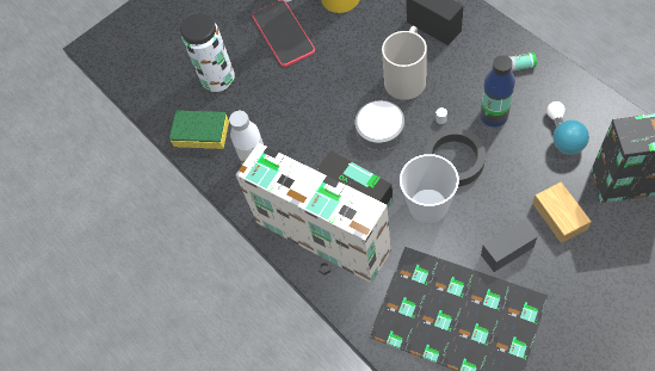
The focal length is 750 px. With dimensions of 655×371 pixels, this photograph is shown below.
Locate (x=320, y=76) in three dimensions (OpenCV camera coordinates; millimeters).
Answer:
(-13, -200, 1390)

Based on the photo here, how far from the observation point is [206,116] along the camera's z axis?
4.397ft

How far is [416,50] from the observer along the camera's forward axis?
132.5 centimetres

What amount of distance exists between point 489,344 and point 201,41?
26.64 inches

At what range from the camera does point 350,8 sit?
1452mm

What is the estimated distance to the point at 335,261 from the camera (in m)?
1.200

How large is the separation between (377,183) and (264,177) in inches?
7.86

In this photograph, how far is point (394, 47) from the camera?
132.3cm

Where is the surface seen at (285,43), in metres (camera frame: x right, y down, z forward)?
(-0.079, -0.268, 1.424)

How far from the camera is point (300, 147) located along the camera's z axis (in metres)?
1.324

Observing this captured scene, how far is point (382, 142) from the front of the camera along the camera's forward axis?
1.276 meters

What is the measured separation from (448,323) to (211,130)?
527 millimetres

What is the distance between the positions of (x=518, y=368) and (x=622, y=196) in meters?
0.330

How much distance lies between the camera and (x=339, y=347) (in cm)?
201.2

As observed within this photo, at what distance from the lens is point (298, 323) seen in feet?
6.743

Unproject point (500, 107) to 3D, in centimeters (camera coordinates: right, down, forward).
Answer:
(28.6, -12.8, 124.8)
